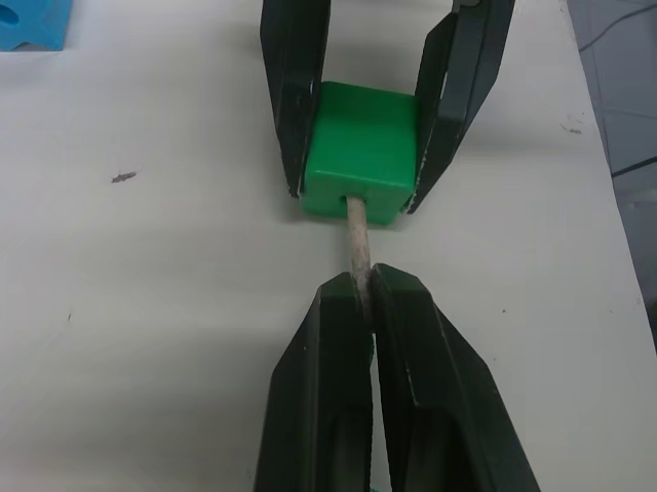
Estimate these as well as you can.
width of the dark green cube = 1 in
the dark green cube observed depth = 4 in
